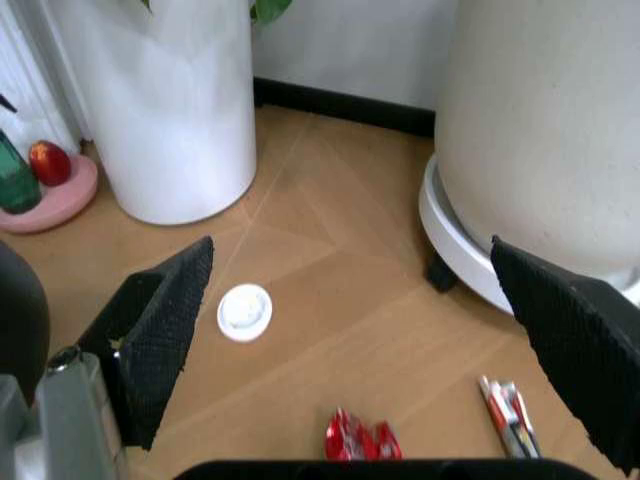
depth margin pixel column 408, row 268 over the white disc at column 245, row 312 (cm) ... 8.5
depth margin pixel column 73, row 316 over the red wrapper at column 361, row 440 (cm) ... 15.5
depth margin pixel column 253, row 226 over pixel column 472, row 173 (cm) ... 22.1
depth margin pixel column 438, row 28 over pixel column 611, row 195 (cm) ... 44.5
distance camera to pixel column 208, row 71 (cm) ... 57.4
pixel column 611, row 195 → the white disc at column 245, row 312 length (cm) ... 52.4
